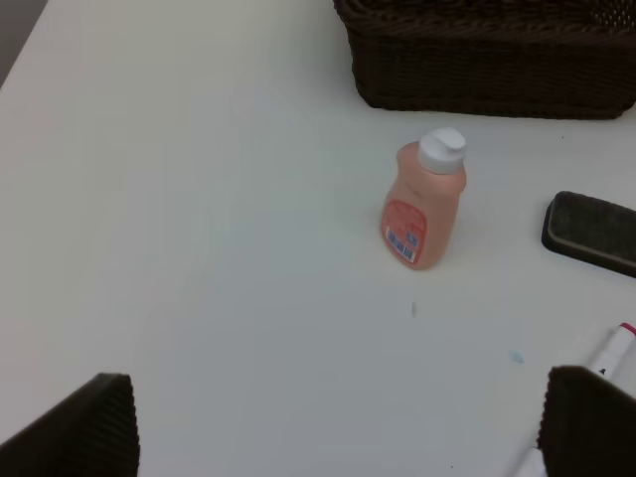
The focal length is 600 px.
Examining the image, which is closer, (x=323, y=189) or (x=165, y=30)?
(x=323, y=189)

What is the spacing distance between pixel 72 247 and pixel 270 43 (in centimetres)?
26.6

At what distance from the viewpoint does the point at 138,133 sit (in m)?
0.482

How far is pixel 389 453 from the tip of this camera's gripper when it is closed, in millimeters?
246

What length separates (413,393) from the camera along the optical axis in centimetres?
37.3

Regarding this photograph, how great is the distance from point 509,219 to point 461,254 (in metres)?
0.054

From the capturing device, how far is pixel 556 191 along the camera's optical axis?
0.479m

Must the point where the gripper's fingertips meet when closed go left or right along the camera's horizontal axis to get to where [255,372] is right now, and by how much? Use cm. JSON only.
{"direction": "left", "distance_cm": 4.5}

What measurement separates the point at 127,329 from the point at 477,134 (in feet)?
1.046

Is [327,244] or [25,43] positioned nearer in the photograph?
[327,244]

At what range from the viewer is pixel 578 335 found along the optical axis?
0.405m

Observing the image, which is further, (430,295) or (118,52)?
(118,52)

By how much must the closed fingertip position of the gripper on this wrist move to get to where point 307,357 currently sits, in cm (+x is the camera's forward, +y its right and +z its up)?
(25.8, -1.4, -4.3)

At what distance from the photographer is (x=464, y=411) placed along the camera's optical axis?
0.368m

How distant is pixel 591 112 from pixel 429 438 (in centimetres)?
31.7

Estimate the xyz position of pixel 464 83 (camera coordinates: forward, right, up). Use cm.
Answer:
(48.0, 11.2, 12.5)

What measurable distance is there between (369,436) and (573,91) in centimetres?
31.9

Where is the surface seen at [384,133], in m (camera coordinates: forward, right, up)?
(0.503, 0.051, 0.091)

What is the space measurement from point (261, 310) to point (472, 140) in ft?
0.775

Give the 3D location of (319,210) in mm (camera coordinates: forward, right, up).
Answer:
(452, -3, 24)

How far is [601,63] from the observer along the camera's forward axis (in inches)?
17.82

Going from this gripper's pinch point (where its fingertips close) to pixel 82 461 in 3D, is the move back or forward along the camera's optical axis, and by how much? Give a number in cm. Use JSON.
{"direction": "back", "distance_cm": 2.4}

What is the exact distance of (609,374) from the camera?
0.375 m

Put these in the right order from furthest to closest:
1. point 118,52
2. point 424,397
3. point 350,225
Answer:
point 118,52 > point 350,225 > point 424,397

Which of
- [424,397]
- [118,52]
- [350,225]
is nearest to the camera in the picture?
[424,397]

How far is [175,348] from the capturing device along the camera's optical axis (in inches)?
14.91

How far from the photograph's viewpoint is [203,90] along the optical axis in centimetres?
51.5
